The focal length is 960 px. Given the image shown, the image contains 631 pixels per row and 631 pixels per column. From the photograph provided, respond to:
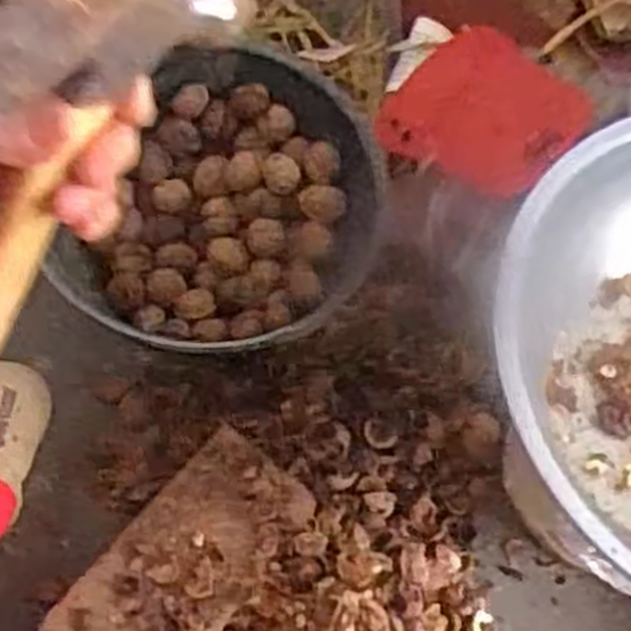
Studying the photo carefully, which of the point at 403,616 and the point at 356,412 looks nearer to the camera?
the point at 403,616

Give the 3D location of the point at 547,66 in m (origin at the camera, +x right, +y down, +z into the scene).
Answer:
(0.242, -0.260, 1.062)

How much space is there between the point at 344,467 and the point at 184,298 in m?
0.22

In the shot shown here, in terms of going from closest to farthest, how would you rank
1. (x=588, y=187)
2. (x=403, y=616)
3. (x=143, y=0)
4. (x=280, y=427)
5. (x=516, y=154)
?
(x=143, y=0), (x=588, y=187), (x=403, y=616), (x=280, y=427), (x=516, y=154)

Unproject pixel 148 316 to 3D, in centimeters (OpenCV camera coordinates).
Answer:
(-15.7, 0.1, 90.1)

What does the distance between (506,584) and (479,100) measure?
0.48 m

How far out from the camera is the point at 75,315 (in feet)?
3.05

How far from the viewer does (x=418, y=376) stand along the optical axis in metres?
0.91

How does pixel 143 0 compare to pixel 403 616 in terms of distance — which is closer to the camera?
pixel 143 0

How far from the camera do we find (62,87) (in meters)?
0.32

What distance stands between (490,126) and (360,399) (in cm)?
31.3

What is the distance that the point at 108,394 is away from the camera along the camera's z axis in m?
0.91

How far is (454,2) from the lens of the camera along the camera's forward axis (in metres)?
1.08

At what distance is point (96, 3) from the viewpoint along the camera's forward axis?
12.39 inches

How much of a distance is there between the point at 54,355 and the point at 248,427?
20.5cm

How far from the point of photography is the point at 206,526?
813mm

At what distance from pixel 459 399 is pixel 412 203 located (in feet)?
0.69

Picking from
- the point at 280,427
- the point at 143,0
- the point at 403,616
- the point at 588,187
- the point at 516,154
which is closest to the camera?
the point at 143,0

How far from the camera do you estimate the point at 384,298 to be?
95.6cm

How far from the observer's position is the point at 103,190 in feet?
1.22

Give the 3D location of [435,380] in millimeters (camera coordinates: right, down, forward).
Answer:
(112, 62, 915)

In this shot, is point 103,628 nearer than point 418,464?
Yes

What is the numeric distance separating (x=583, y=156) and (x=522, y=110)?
12.17 inches
